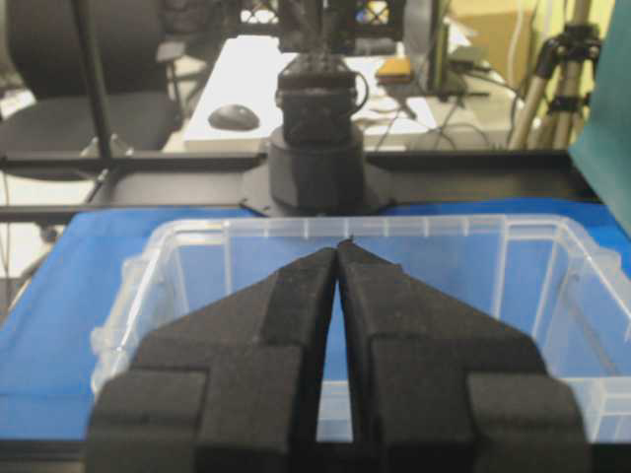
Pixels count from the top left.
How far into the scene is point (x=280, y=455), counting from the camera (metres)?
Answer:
Roughly 0.079 m from the viewpoint.
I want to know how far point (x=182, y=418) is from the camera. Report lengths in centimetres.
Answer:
7.9 cm.
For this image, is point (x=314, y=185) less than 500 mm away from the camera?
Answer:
no
